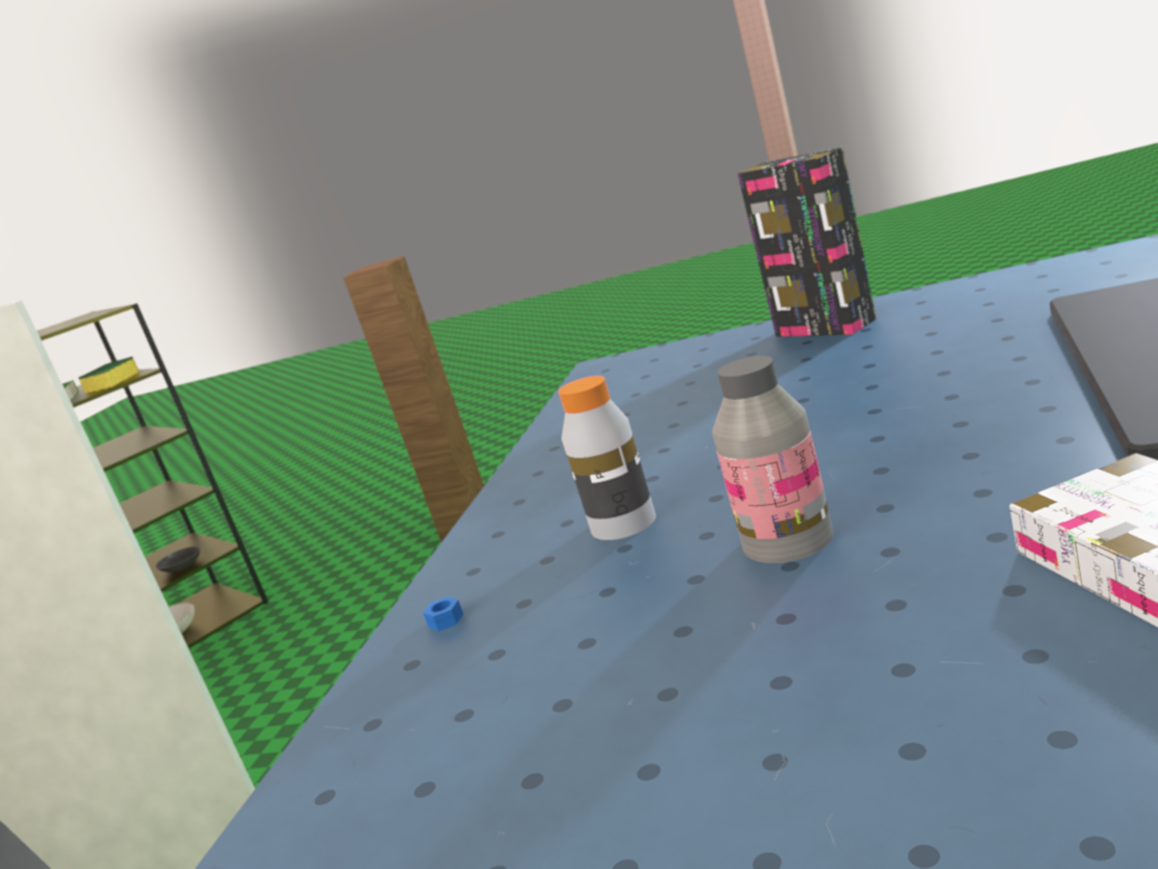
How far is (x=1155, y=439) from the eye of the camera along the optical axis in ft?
1.696

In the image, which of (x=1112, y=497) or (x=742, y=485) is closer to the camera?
(x=1112, y=497)

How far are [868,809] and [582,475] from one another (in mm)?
304

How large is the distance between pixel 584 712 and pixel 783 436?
6.83 inches

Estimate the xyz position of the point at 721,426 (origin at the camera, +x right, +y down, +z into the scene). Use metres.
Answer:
(0.076, -0.004, 0.527)

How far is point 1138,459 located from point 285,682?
70.41 inches

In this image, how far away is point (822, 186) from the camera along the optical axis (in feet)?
2.769

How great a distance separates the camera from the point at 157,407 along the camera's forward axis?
18.210ft

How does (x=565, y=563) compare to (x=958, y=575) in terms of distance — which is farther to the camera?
(x=565, y=563)

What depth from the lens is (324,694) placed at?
1871 mm

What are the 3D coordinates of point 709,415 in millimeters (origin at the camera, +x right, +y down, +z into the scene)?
(105, -15, 793)

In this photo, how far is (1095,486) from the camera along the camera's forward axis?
46.0 cm

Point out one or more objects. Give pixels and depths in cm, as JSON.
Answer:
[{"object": "box", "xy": [809, 244], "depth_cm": 87.8}, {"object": "nut", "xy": [443, 613], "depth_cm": 57.4}]

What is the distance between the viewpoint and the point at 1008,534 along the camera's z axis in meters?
0.495

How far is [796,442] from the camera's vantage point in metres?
0.516

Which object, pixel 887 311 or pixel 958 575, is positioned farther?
pixel 887 311

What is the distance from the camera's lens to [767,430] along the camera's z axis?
0.511 meters

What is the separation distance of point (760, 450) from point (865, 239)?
4.032 metres
